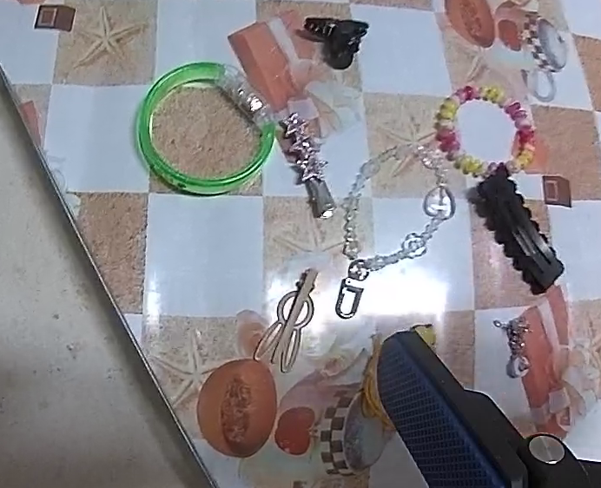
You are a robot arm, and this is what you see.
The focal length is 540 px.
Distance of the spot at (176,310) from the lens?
~275 mm.
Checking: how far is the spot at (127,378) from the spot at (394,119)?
~213 mm.
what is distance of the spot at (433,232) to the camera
~311 mm.
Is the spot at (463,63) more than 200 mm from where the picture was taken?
Yes.
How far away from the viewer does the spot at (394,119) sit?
~320 mm.
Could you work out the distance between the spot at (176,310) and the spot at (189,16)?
~180 mm.
